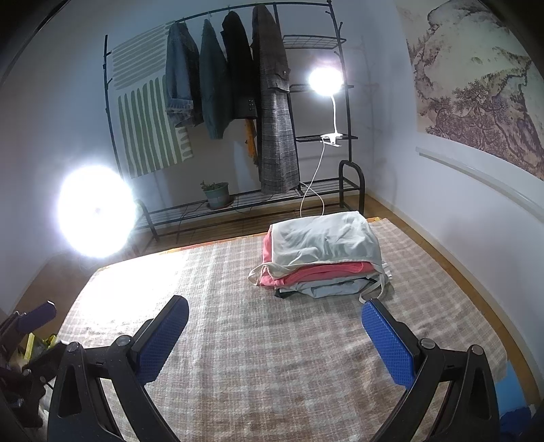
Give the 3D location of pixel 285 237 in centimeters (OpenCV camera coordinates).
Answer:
(2.7, 0.7, 48.3)

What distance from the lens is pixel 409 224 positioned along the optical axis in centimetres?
118.2

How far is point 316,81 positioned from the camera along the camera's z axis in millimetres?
717

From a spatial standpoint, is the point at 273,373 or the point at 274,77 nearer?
the point at 273,373

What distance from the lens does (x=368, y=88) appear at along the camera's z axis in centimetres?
120.5

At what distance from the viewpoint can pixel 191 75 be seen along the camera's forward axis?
65.6 centimetres

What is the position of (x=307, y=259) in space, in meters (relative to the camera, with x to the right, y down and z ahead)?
(0.071, 0.053, 0.429)

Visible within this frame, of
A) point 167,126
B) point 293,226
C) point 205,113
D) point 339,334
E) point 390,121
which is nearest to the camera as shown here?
point 339,334

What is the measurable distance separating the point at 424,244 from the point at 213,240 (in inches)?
51.34

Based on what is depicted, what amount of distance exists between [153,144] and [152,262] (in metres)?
0.732

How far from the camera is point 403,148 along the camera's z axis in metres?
1.075

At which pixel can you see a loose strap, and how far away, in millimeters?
(377, 289), 410 millimeters

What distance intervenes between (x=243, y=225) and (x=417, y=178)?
116.5cm

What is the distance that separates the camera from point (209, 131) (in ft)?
2.634

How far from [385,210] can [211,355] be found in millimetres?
1490

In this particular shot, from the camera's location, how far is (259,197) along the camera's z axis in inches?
50.03

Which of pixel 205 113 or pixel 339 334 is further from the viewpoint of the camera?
pixel 205 113

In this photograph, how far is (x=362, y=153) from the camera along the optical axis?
1.503 metres
